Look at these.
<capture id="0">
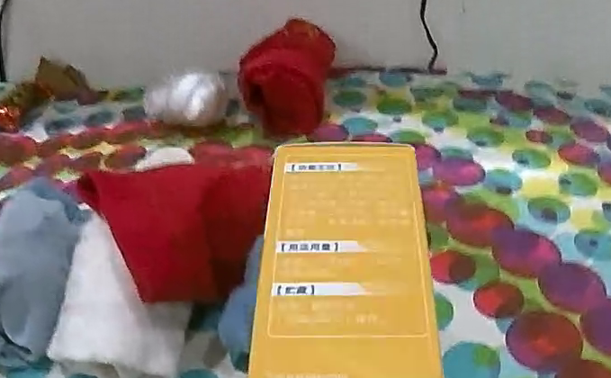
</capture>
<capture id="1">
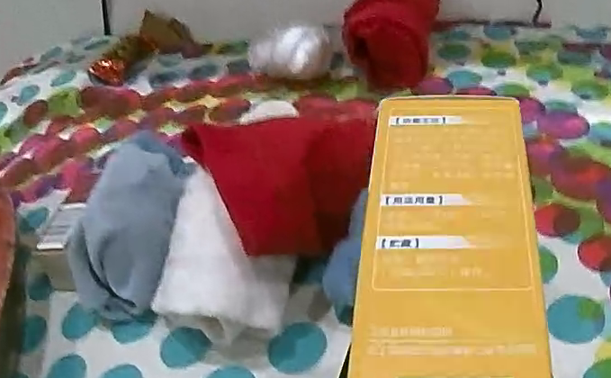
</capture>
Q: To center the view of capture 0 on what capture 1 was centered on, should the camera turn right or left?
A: left
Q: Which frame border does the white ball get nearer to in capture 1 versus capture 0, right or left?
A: right
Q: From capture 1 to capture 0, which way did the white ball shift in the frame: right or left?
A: left
